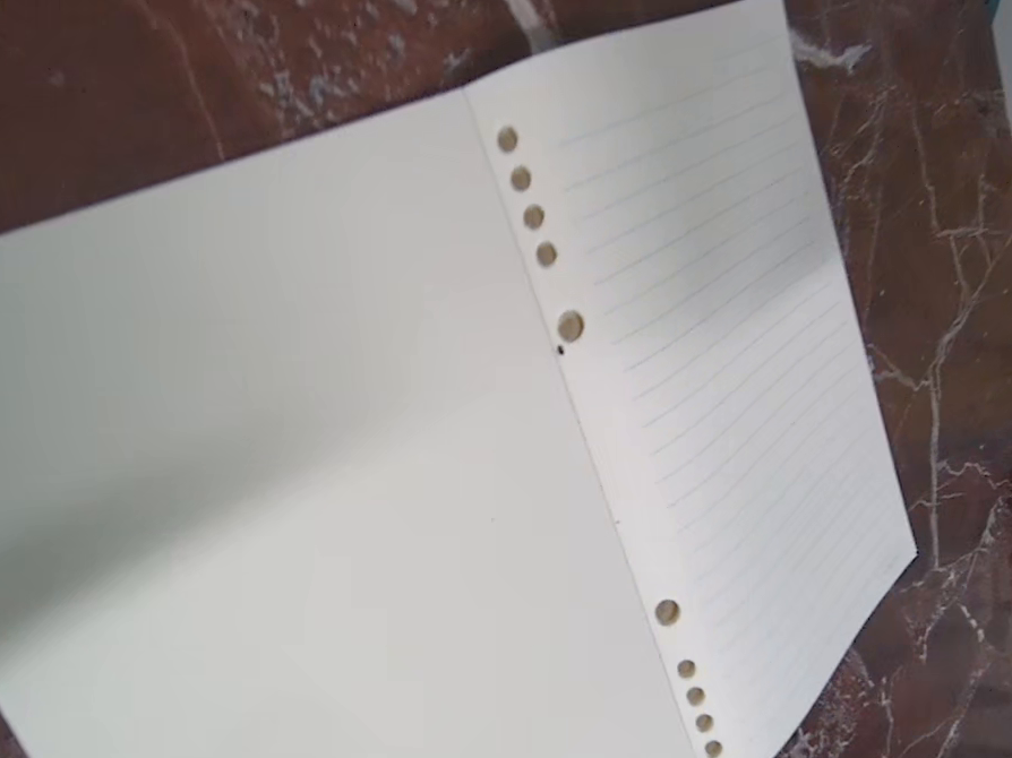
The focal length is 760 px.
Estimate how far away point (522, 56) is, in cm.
20.6
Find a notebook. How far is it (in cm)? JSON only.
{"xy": [372, 459], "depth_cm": 18.1}
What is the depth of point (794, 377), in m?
0.276
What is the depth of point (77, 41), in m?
0.145
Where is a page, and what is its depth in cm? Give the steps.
Position in the image: (644, 135)
Edge pixels: (620, 33), (801, 719)
Apparent size = sqrt((801 - 620)^2 + (719 - 33)^2) = 709 px
Real size ≈ 22.6 cm
Distance from the camera = focal length * real size / apparent size = 760 * 22.6 / 709 = 24.2 cm
